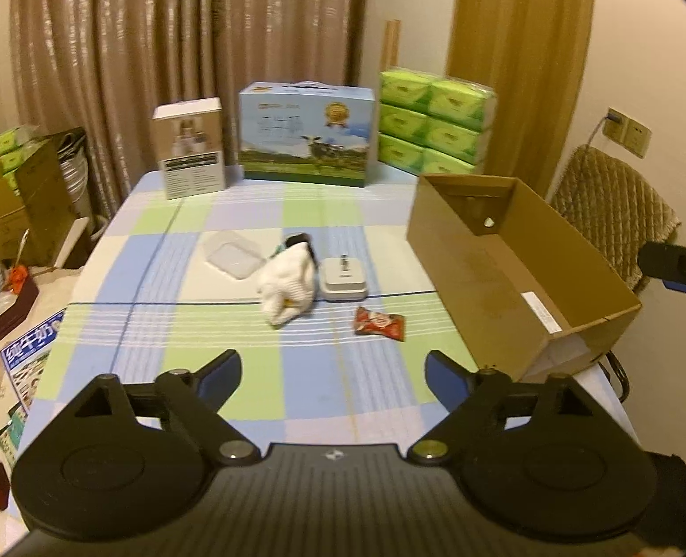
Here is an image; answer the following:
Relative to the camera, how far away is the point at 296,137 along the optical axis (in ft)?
2.102

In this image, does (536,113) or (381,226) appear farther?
(536,113)

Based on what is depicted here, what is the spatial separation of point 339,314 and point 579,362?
1.106 feet

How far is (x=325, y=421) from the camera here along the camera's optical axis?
1.072 feet

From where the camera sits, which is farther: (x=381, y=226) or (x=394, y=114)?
(x=394, y=114)

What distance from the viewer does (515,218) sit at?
0.564m

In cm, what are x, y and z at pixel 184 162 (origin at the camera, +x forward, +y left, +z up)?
(58.4, 31.9, 23.3)

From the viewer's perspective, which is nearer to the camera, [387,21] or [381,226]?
[381,226]

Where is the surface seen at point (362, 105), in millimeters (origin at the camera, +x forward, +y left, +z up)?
(589, -41, 341)

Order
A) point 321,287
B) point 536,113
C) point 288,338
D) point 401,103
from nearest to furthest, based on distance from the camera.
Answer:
point 288,338, point 321,287, point 401,103, point 536,113

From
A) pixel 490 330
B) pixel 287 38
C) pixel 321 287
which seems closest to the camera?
pixel 490 330

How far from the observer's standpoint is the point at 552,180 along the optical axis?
3.129 ft

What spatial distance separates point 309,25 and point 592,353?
1.570 m

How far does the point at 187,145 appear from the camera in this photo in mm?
564

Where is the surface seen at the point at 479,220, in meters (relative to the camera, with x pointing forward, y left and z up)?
(0.585, -0.259, 0.110)

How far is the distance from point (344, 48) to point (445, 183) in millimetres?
1153

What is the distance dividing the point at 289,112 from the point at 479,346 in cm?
54.9

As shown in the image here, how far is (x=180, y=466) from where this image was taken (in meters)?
0.050

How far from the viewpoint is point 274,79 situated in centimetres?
126.3

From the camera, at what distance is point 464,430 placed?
0.067 metres

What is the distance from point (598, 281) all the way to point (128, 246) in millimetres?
775

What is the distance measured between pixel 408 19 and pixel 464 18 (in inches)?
11.76

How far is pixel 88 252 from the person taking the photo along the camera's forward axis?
1.174m
